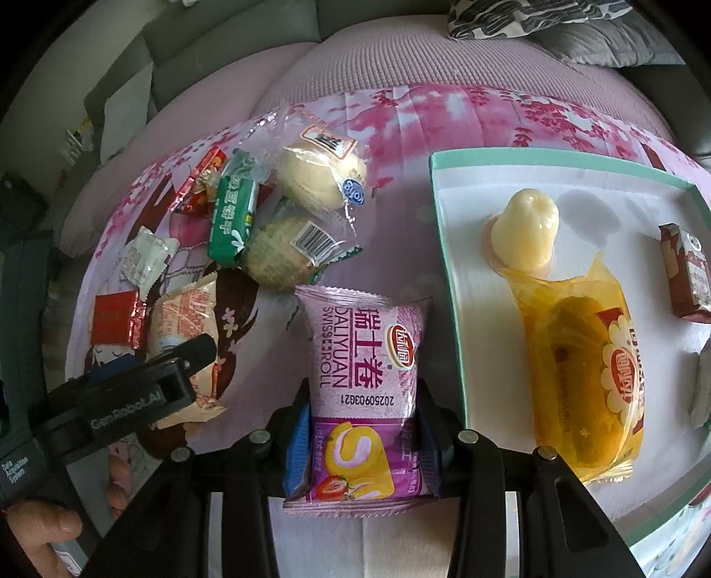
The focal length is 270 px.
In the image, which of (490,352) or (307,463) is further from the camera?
(490,352)

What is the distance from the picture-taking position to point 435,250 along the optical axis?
0.15 metres

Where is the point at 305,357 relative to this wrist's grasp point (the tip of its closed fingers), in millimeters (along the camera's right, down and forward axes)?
(-32, -12, 21)

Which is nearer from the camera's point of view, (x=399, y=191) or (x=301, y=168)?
(x=301, y=168)

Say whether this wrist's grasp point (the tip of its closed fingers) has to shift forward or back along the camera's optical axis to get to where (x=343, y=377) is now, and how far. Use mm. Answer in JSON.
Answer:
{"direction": "back", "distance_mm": 31}

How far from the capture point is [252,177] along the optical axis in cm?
14.9

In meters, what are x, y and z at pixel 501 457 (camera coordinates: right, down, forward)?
(0.041, 0.042, 0.064)

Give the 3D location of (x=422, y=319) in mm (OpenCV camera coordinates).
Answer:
(28, 2, 121)

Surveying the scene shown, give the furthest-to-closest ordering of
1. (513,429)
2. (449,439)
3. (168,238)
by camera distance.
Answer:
1. (168,238)
2. (513,429)
3. (449,439)

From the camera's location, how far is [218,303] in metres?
0.18

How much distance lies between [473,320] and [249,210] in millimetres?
150

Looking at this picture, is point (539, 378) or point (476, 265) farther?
point (476, 265)

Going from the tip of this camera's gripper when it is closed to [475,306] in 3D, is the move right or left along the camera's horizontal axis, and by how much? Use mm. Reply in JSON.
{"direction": "right", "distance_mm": 58}

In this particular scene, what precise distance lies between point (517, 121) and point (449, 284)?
0.635ft

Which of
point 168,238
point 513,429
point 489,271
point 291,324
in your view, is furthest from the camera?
point 168,238

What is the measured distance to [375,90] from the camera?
0.742ft

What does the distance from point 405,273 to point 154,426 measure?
0.23m

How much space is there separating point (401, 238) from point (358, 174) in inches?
1.87

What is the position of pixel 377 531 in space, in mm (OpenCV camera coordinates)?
(9, 114, 109)

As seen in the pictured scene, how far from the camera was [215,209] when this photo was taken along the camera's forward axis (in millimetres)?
151

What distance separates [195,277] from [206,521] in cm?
19.2

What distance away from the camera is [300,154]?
13.4cm

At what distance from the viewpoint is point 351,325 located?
0.353 ft

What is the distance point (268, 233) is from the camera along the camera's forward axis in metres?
0.16

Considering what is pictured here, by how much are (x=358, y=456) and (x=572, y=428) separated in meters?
0.08

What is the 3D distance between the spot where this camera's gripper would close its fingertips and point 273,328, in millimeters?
69

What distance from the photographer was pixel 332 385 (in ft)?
0.32
